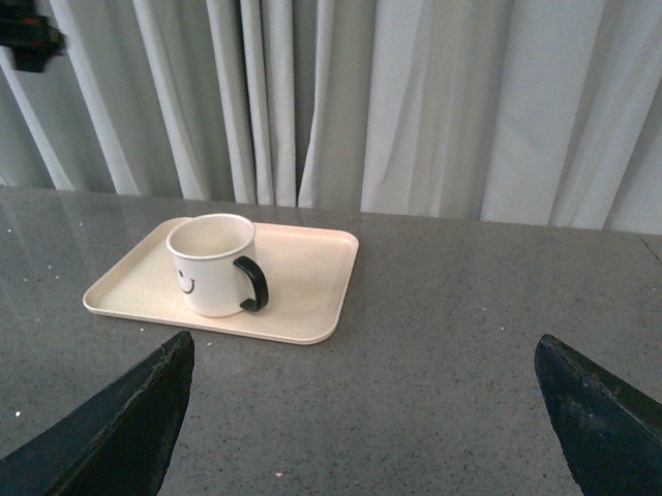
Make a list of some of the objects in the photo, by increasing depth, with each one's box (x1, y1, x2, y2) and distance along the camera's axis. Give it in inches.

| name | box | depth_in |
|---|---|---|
| white mug | [167, 214, 269, 317] | 16.7 |
| white curtain | [0, 0, 662, 234] | 20.9 |
| beige tray | [83, 218, 359, 345] | 21.3 |

